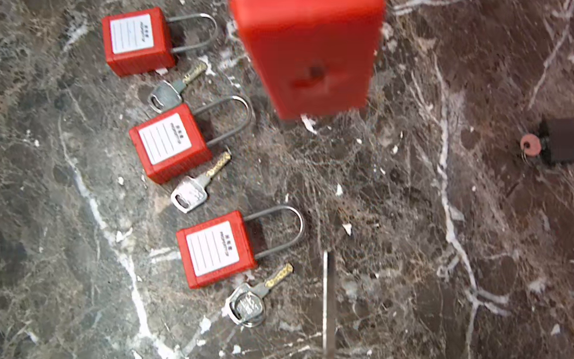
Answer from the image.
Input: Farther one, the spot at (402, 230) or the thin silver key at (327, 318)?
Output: The spot at (402, 230) is further.
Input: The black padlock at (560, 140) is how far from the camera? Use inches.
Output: Around 10.4 in.
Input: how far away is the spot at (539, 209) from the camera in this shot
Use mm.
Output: About 262 mm.
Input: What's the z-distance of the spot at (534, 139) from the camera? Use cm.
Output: About 27.0 cm from the camera.
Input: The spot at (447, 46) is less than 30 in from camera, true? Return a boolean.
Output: True
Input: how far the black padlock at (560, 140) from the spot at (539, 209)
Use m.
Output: Just about 0.053 m.
